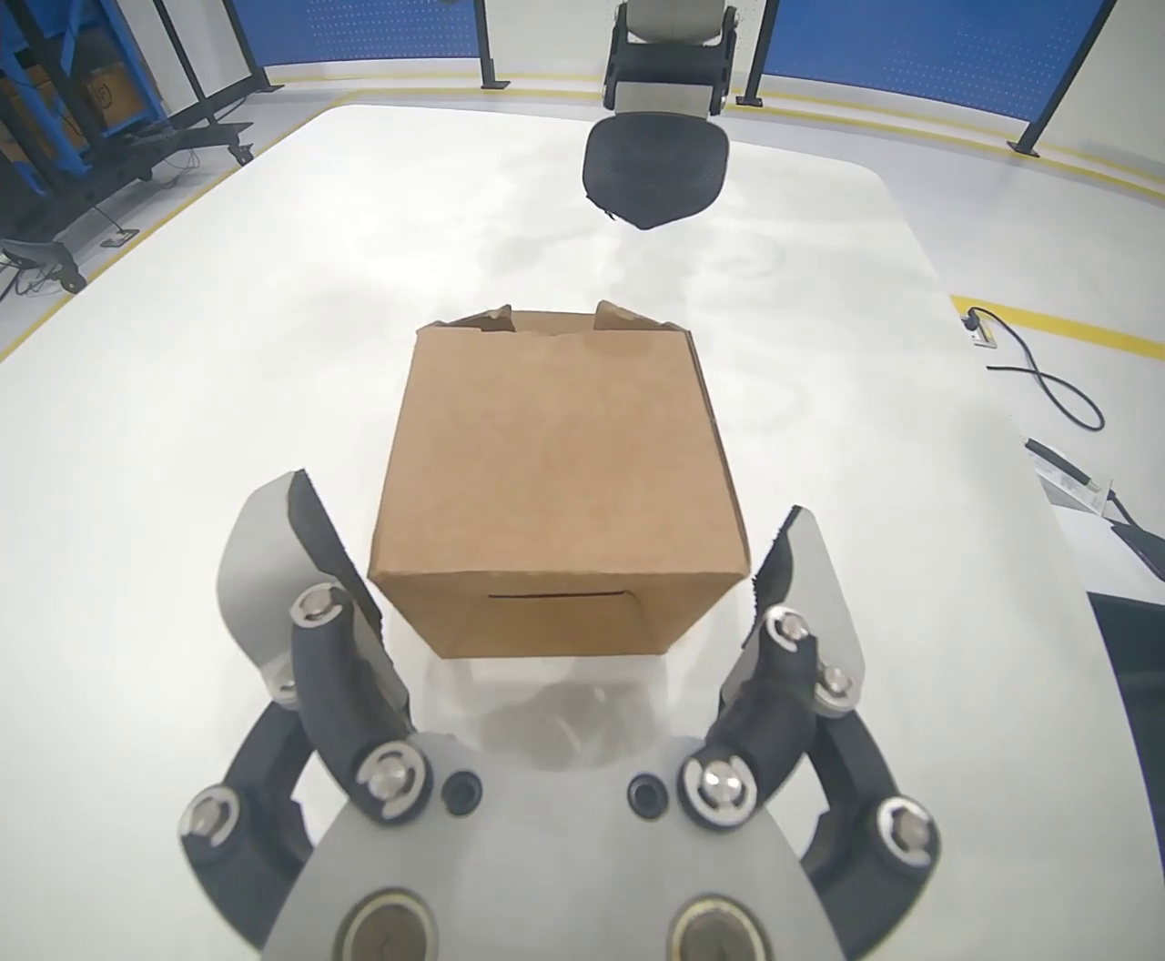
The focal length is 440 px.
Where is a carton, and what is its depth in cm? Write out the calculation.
Location: (547, 456)
Opposite edges: (384, 483), (731, 478)
Size in pixels = sqrt((731 - 384)**2 + (483 - 478)**2) = 347 px
Physical size ~ 7.8 cm
Distance from the camera = focal length * physical size / size in pixels = 440 * 7.8 / 347 = 9.9 cm
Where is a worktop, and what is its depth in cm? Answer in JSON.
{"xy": [226, 363], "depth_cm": 23.6}
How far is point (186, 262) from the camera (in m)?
0.292
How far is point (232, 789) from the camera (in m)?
0.066
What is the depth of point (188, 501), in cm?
18.8
